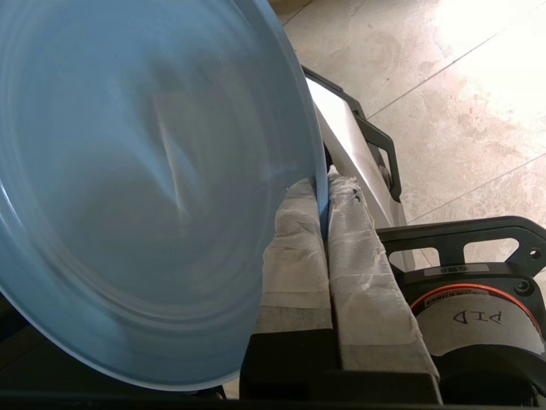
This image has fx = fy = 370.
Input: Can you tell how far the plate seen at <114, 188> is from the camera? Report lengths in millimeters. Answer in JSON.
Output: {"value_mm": 197}
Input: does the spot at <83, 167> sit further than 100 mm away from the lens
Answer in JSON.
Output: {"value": true}
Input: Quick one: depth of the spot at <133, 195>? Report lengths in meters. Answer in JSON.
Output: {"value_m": 0.195}
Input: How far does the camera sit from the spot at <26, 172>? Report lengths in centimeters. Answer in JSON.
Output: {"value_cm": 19.2}
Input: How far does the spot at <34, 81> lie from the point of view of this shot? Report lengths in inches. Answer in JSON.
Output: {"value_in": 7.0}
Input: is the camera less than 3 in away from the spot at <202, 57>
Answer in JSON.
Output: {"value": false}
